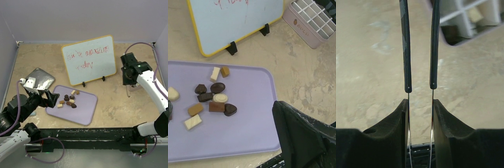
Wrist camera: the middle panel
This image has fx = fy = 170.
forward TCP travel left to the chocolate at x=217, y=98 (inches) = 5.8
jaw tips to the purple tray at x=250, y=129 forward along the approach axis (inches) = 3.8
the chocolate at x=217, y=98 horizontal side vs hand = left
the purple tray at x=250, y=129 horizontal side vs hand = right
